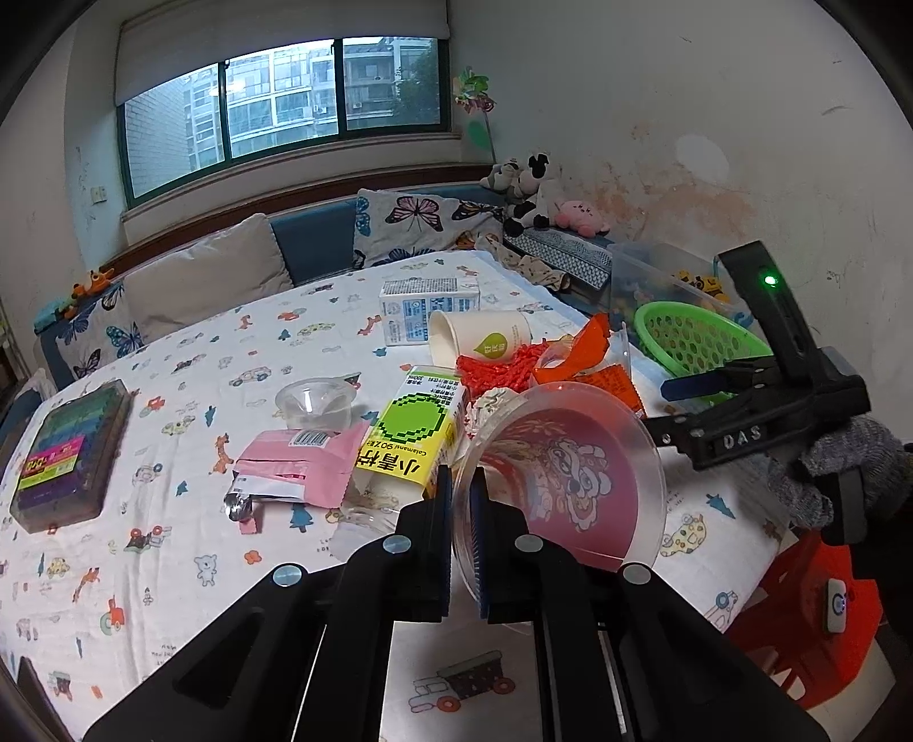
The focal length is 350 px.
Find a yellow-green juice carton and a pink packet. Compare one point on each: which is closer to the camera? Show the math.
Yellow-green juice carton: pixel (411, 433), depth ≈ 22.7 cm
Pink packet: pixel (302, 467), depth ≈ 20.3 cm
Compare the depths: 20.3 < 22.7
Closer: pink packet
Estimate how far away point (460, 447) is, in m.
0.249
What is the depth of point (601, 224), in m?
1.165
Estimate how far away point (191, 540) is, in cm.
19.7
